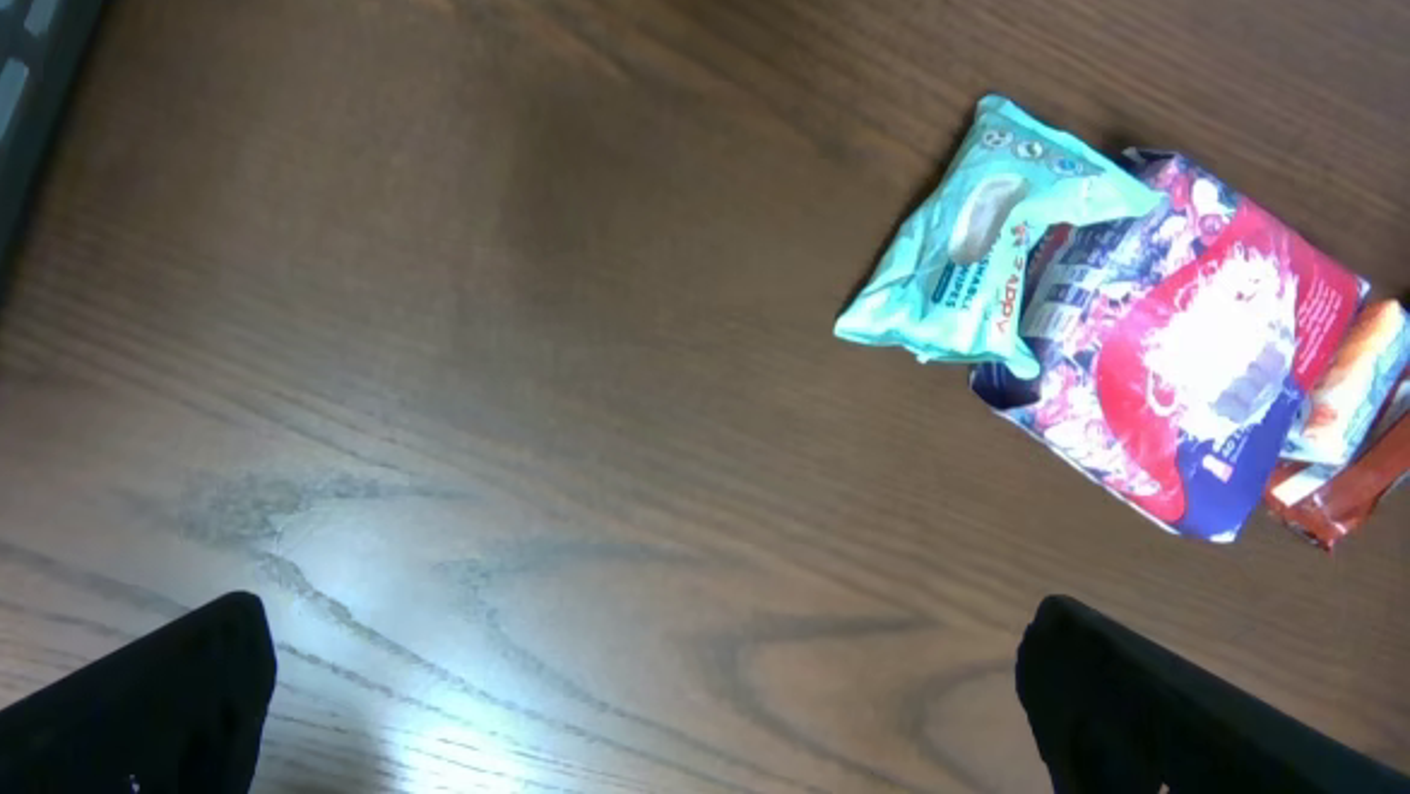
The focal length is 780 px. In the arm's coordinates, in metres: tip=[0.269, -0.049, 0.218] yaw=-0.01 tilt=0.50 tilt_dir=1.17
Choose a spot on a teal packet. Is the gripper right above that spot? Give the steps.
Teal packet: at (1028, 181)
Where the gripper would land: (525, 444)
Gap right in the picture ≈ 0.192 m
Gap up in the picture ≈ 0.108 m
Picture right, in the arm's axes = (cos(yaw), sin(yaw)) = (cos(-0.01), sin(-0.01)) = (1.000, -0.010)
Picture up, in the arm's axes = (-sin(yaw), cos(yaw)) = (0.010, 1.000)
Move = gap right × picture right + gap up × picture up = 0.192 × (1.000, -0.010) + 0.108 × (0.010, 1.000) = (0.193, 0.106) m
New position = tip + move = (0.269, -0.049) + (0.193, 0.106) = (0.462, 0.057) m
Distance to move = √(0.193² + 0.106²) = 0.220 m
Lined up (within 0.02 m)? 0.220 ≥ 0.02, so no
